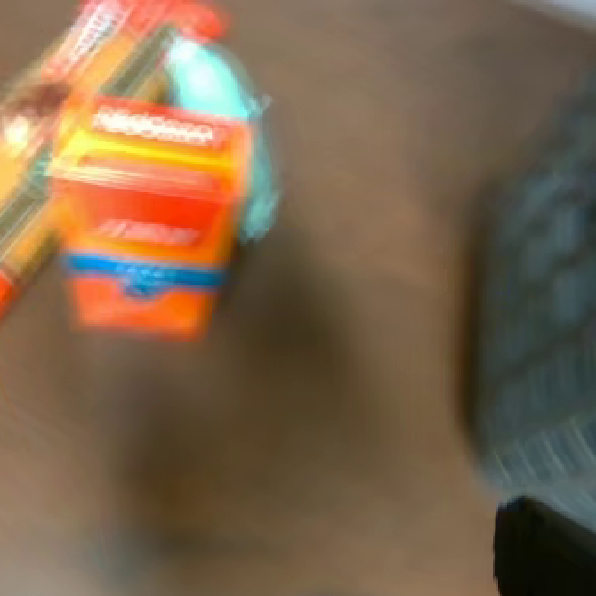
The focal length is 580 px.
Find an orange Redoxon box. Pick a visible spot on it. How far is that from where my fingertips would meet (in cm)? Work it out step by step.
Where the fingertips would meet: pixel (209, 525), depth ≈ 9.5 cm
Orange Redoxon box: pixel (150, 159), depth ≈ 21.4 cm
Ahead = object depth - fingertip depth = 21.4 - 9.5 = 11.9 cm
Right of the fingertips ≈ -2.3 cm
Down from the fingertips ≈ -9.4 cm
Distance = sqrt(ahead^2 + right^2 + down^2) = sqrt(11.9^2 + (-2.3)^2 + (-9.4)^2) = 15.3 cm
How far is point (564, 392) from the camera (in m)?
0.242
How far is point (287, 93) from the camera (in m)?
0.434
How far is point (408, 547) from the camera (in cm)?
31.2
